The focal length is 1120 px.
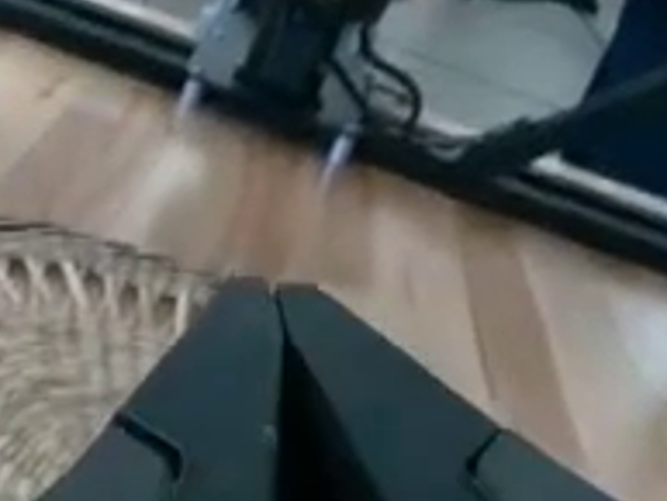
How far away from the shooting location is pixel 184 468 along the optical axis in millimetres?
69

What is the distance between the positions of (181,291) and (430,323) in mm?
146

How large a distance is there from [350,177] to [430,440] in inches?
26.30

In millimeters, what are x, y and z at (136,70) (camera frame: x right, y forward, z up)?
(-138, 765, 126)

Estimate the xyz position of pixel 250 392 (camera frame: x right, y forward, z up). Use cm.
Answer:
(-0.6, 8.1, -1.0)

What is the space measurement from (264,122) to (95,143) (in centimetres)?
16.4

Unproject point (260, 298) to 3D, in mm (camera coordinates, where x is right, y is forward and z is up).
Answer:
(-7, 103, -4)

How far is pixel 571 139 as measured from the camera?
78.5 centimetres

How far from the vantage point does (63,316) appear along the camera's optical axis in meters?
0.450

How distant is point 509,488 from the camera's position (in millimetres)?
70

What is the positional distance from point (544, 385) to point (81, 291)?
23.8cm

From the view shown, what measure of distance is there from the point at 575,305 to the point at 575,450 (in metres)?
0.172

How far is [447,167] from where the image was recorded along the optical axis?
0.784m

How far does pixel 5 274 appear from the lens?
45.8 cm

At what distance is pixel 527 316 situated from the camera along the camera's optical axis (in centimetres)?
64.4

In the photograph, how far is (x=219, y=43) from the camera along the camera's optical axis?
758 mm

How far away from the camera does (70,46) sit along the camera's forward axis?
0.759 m

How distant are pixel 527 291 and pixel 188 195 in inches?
8.16
